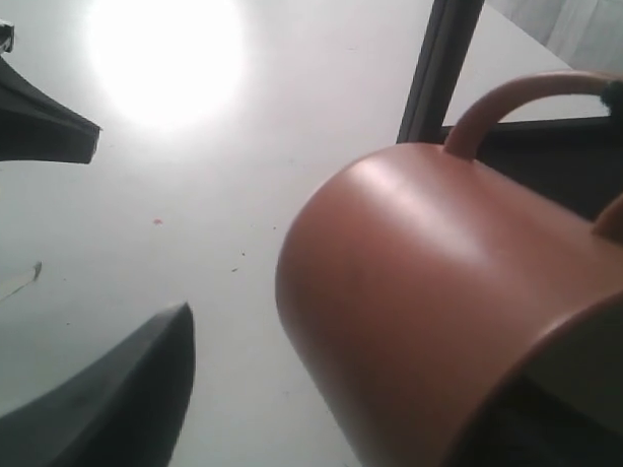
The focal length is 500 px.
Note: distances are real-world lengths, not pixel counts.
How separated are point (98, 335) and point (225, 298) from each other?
91mm

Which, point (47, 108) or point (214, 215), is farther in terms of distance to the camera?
point (214, 215)

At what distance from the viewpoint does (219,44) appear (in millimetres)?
641

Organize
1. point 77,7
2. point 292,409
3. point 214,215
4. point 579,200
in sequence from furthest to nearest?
point 77,7 → point 214,215 → point 292,409 → point 579,200

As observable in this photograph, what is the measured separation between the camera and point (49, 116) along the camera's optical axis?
268mm

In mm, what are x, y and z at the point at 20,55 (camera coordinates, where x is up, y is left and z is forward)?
(218, 356, 608)

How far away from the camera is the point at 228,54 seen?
62.3 cm

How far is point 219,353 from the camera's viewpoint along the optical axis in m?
0.35

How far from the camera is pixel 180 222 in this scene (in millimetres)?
430

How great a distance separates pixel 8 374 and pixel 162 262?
0.410ft

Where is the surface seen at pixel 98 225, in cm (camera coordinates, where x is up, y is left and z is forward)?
(0.7, 17.9, 42.3)

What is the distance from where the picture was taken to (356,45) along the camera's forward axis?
649 millimetres

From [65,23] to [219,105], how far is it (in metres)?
0.29

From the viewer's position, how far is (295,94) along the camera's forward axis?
1.860 ft

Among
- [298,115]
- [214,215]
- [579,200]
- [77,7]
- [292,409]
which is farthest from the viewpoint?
[77,7]

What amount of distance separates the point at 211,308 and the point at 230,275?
1.25 inches

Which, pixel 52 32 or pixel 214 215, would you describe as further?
pixel 52 32

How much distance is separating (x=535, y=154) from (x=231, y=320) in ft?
0.77

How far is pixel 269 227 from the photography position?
0.43m

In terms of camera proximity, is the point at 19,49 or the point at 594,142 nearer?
the point at 594,142

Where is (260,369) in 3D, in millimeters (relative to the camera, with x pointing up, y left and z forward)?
(-93, 35, 349)

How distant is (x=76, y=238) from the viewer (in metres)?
0.41

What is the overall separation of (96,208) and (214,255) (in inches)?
4.61
